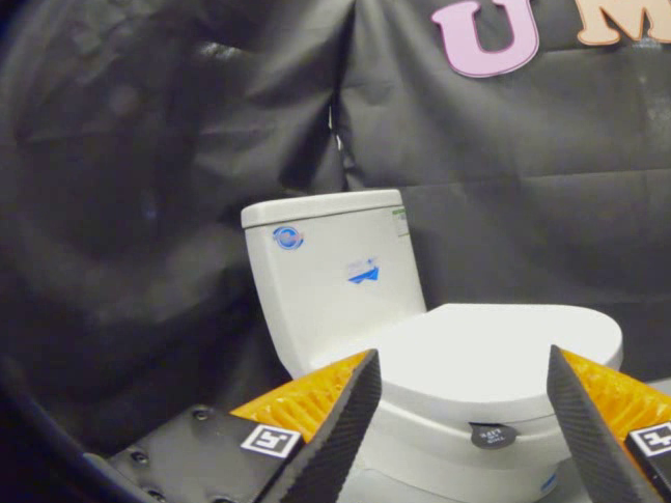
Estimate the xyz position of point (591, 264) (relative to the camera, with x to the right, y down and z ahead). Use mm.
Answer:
(575, 48, 616)

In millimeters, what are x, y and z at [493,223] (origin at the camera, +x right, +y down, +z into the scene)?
(381, -77, 760)

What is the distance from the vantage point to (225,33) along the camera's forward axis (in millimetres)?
686

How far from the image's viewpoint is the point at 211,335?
2.223ft

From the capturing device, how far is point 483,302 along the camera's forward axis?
0.824 m

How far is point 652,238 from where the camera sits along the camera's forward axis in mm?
505

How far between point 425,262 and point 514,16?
814 mm

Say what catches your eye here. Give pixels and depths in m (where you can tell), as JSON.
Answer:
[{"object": "white lid", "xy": [491, 351]}, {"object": "tank", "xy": [334, 270], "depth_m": 0.614}, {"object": "small dark disc", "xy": [494, 435]}]

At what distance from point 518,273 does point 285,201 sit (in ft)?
1.898

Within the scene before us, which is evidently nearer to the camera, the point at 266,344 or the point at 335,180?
the point at 266,344

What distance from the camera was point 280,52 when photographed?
0.788 metres

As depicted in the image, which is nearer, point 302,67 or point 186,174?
point 186,174

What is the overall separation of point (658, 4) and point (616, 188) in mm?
602

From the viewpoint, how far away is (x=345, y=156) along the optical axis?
96.4cm

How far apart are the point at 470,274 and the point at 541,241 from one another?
216 millimetres

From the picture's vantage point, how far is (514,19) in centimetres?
57.7

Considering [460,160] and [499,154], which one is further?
[460,160]

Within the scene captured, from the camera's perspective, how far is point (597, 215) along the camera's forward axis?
583 mm
